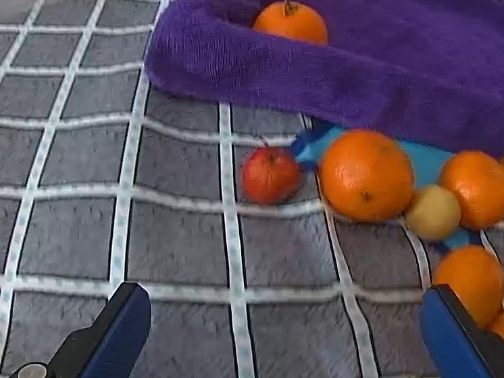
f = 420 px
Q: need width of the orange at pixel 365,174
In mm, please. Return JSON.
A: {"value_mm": 40}
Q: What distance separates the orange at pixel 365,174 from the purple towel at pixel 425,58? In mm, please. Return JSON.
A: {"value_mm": 162}
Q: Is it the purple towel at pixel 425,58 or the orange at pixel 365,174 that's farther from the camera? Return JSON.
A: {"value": "purple towel"}
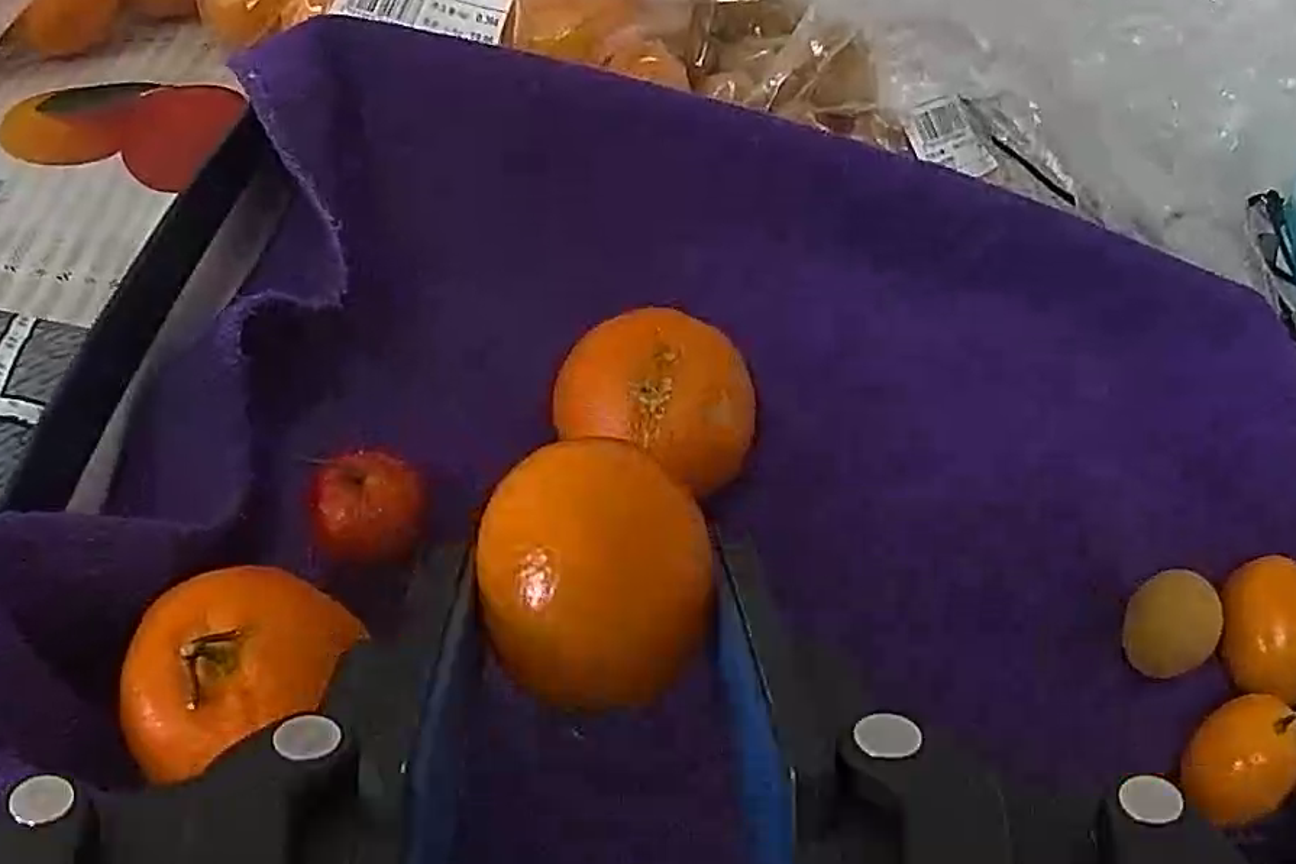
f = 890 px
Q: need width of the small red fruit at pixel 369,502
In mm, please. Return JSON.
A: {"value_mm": 21}
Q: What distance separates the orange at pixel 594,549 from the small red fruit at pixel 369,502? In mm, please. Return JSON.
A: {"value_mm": 62}
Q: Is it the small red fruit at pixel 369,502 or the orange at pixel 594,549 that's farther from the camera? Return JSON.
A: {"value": "small red fruit"}
